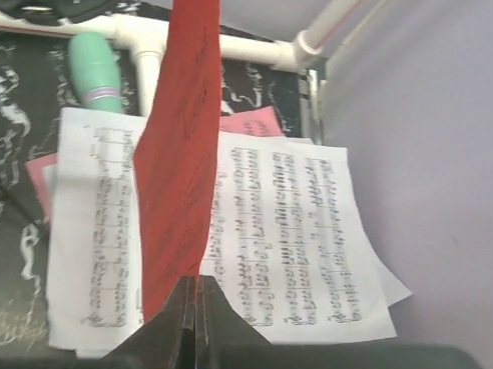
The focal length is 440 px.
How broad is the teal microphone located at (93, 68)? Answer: 47 millimetres
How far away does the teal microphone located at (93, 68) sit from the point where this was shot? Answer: 403 millimetres
